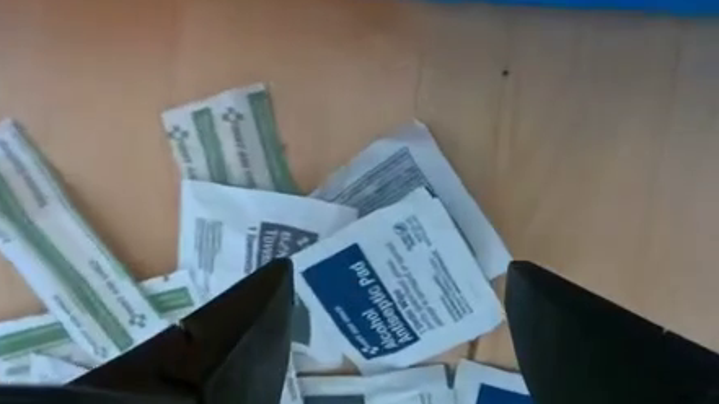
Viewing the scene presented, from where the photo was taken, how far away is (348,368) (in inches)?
6.35

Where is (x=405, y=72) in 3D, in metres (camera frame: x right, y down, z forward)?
(0.013, -0.037, 0.149)

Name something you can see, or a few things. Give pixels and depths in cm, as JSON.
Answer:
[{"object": "blue-printed packet", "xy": [393, 287], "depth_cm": 15.1}, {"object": "green-striped strip", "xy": [30, 222], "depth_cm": 16.8}]

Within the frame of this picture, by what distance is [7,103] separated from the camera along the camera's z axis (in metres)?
0.166

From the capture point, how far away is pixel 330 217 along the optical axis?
153mm

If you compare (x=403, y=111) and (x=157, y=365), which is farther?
(x=403, y=111)

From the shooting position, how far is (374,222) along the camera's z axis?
0.148 metres

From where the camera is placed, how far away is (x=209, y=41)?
15.5 cm

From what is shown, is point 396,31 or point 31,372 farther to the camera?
point 31,372

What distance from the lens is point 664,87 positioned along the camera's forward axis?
5.58 inches

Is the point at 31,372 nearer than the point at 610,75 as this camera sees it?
No

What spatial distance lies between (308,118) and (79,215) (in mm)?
82

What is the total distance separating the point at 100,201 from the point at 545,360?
0.468 ft

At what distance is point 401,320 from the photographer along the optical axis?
0.154 metres

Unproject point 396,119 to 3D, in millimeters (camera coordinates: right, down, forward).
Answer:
(10, -23, 151)

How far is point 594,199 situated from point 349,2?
8.7cm

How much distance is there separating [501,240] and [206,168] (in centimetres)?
9.0

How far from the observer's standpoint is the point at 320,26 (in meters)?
0.150
